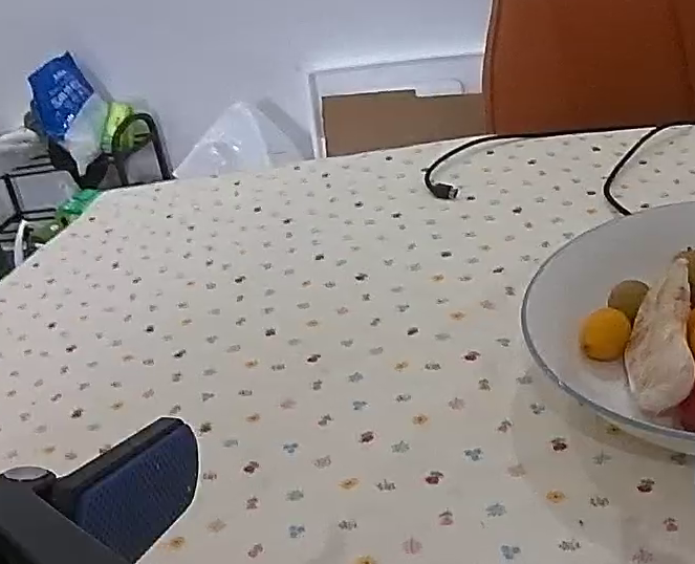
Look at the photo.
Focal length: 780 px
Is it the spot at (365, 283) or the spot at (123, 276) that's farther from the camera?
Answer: The spot at (123, 276).
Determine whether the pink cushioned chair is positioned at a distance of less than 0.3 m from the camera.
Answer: Not in this picture.
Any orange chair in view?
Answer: Yes.
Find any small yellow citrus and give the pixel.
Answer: (605, 332)
